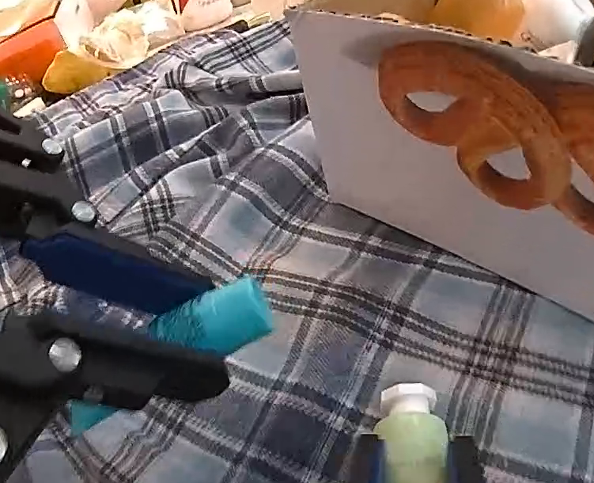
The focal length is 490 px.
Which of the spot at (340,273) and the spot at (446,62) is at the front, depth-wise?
the spot at (446,62)
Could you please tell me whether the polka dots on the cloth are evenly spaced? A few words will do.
The cloth is plaid, not polka-dotted.
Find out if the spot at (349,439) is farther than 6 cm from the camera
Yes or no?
yes
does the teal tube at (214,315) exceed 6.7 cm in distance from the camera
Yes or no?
yes
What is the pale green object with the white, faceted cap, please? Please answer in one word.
Bottle
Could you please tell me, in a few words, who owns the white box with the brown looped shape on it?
Sorry, the photo can't show that.
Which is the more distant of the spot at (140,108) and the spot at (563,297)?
the spot at (140,108)
